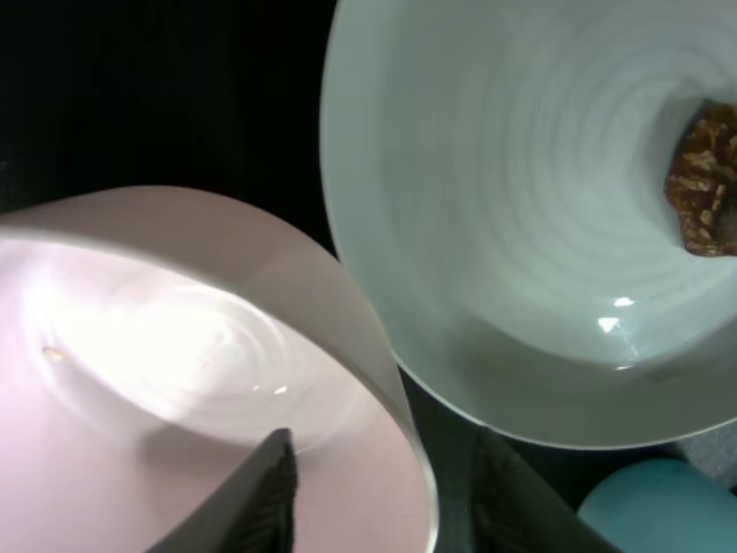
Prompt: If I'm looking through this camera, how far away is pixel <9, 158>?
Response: About 12.3 cm.

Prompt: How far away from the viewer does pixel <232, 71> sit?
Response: It's roughly 12.1 cm from the lens.

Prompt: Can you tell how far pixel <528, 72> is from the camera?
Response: I'd estimate 12.6 cm.

